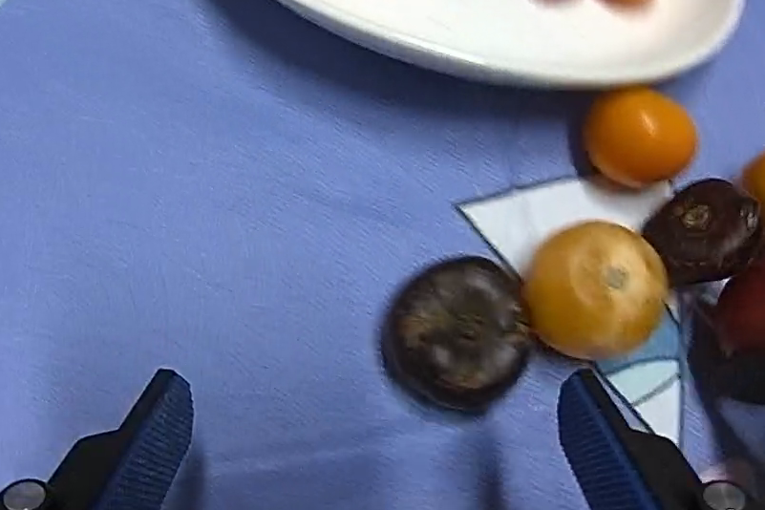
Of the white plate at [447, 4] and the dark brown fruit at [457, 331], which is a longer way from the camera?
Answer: Out of the white plate at [447, 4] and the dark brown fruit at [457, 331], the one further from the camera is the white plate.
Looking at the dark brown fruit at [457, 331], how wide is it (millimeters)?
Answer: In reality, the dark brown fruit at [457, 331] is 39 mm wide.
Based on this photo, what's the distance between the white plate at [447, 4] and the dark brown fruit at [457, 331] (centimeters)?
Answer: A string stretched from the white plate at [447, 4] to the dark brown fruit at [457, 331] would measure 12.7 cm.
